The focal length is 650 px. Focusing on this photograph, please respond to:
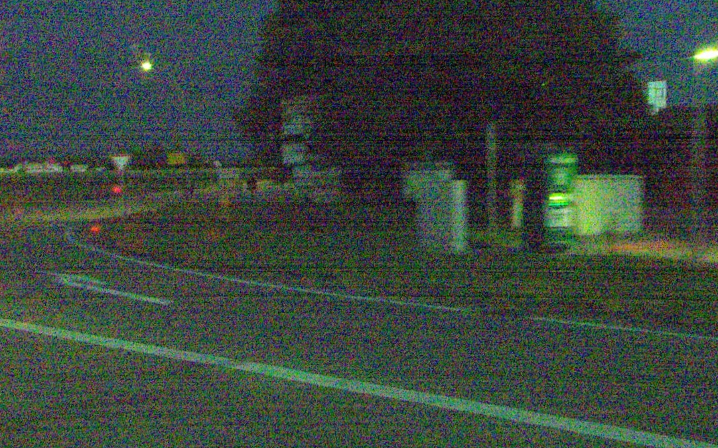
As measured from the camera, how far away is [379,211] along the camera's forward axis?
78.5 ft

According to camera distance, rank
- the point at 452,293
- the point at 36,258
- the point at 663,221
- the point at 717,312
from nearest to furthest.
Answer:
the point at 717,312
the point at 452,293
the point at 36,258
the point at 663,221

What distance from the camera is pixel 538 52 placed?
2271cm

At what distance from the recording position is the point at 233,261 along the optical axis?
13.0 metres

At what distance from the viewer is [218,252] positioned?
1472 centimetres

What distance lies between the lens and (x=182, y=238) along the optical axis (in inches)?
713

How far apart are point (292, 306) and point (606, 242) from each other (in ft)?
39.4

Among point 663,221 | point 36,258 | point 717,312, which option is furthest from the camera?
point 663,221

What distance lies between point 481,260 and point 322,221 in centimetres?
1091

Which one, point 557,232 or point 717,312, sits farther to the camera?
point 557,232

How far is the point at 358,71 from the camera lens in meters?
23.3

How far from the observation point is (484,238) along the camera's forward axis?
696 inches

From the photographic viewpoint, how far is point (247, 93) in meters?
32.0

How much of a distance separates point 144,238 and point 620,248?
12402 mm

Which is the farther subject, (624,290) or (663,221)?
(663,221)

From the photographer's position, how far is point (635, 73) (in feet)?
138

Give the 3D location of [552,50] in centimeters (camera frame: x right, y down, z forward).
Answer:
(676, -587, 2313)

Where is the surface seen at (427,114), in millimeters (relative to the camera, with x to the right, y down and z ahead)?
(2597, -4041, 24959)

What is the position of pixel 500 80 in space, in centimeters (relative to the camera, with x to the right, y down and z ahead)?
(554, -547, 2593)

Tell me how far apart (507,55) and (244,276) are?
555 inches

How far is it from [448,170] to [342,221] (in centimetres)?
446

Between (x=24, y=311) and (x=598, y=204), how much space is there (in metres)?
16.9

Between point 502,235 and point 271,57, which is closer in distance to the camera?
point 502,235
